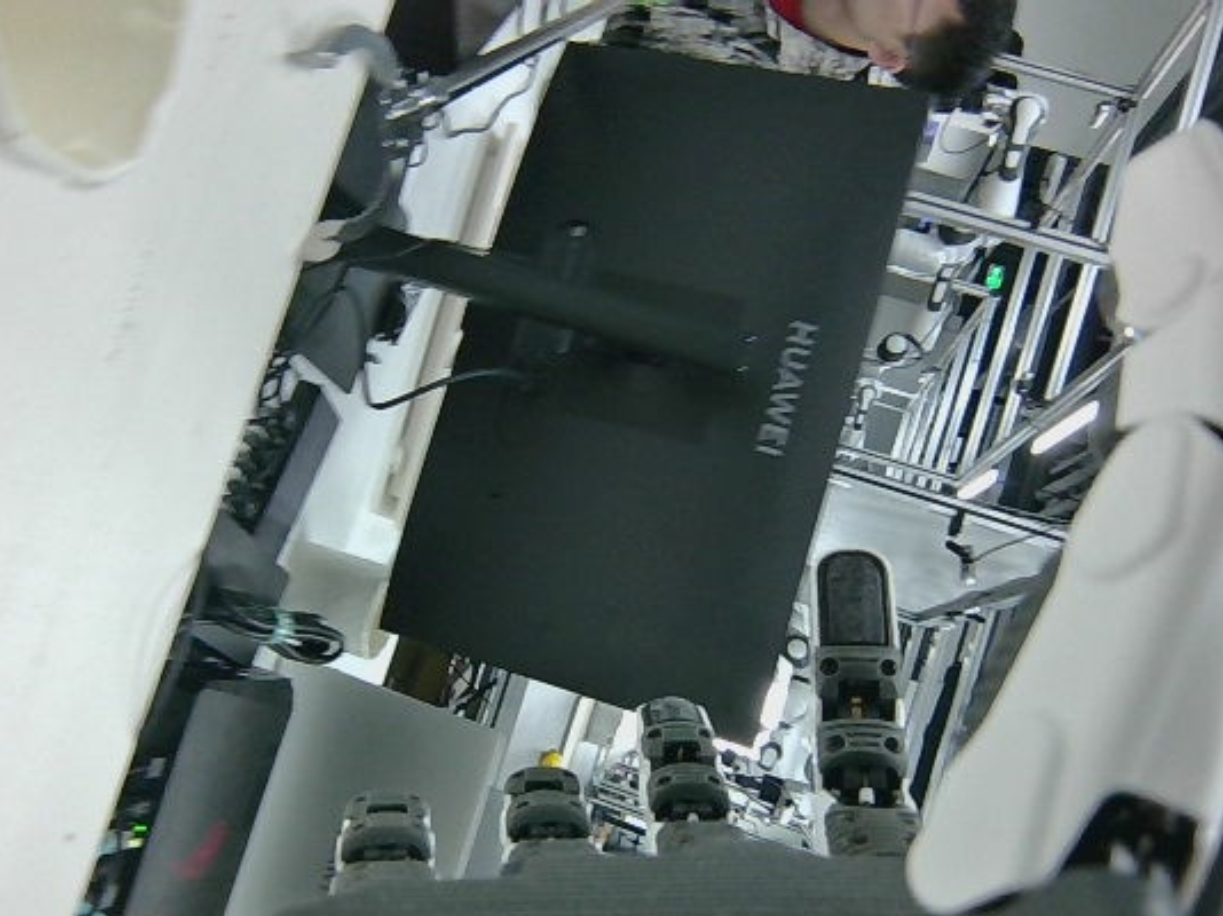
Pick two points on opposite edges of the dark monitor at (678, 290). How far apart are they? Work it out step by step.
Real size ~ 52.9 cm
Endpoints: (565, 686), (742, 67)
Size in pixels = sqrt((742 - 565)**2 + (686 - 67)**2) = 644 px
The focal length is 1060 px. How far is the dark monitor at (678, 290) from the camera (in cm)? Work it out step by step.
Depth = focal length * real size / size in pixels = 1060 * 52.9 / 644 = 87.1 cm
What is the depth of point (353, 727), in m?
0.947
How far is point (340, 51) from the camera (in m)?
0.549
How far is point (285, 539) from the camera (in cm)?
84.2
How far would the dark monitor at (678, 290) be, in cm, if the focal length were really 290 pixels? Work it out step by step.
Depth = focal length * real size / size in pixels = 290 * 52.9 / 644 = 23.8 cm
